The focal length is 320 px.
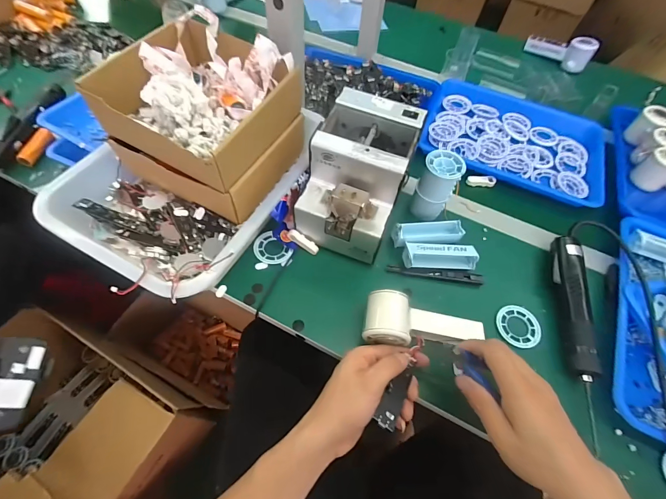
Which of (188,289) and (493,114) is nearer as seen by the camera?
(188,289)

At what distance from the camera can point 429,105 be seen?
679mm

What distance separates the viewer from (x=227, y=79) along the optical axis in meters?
0.425

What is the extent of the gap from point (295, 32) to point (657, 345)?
63.1cm

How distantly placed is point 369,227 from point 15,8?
983 millimetres

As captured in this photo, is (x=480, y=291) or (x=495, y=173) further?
(x=495, y=173)

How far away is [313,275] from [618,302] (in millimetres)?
427

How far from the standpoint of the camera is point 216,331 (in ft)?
3.477

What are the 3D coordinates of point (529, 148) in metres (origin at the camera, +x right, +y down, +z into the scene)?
(0.378, -0.194, 0.619)

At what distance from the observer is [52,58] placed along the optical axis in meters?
0.691

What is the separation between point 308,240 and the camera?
1.570 ft

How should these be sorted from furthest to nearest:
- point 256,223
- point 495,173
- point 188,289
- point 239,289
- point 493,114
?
point 493,114 → point 495,173 → point 239,289 → point 256,223 → point 188,289

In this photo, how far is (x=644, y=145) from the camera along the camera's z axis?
1.990ft

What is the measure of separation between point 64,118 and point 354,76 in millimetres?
519

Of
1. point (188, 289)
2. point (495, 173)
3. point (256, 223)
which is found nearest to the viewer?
point (188, 289)

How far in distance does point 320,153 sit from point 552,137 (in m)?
0.534

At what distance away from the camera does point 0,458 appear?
2.869ft

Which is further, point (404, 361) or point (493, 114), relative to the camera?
point (493, 114)

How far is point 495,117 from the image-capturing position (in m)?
0.683

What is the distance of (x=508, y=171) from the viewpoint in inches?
23.54

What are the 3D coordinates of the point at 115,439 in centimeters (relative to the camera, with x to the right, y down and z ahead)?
(-47.5, 41.6, 70.3)

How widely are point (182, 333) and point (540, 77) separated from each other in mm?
1255

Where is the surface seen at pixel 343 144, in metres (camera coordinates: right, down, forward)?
(0.014, -0.130, 0.399)
